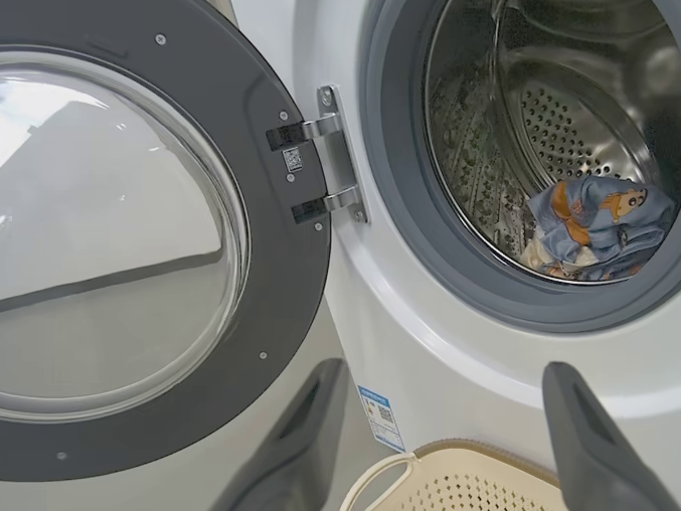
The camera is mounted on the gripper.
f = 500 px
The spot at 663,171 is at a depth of 55 cm.
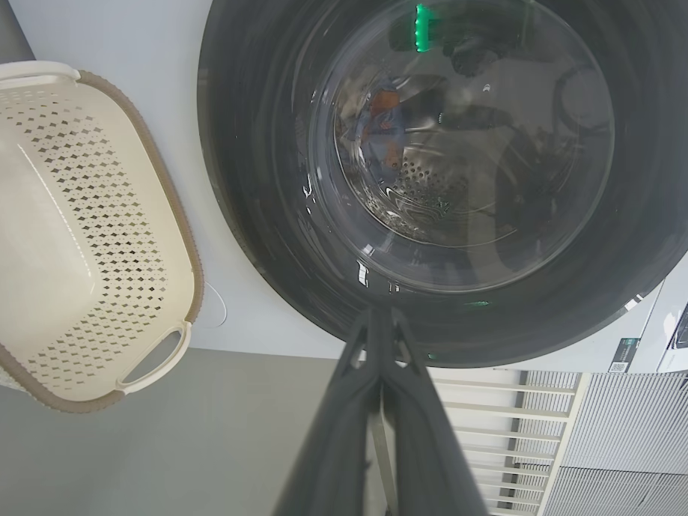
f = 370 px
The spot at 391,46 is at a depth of 32 cm.
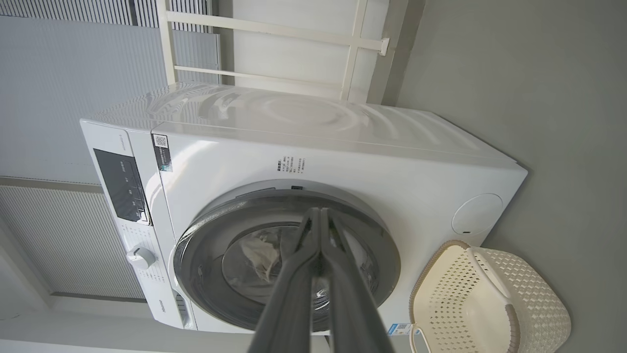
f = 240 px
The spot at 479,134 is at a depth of 57 cm.
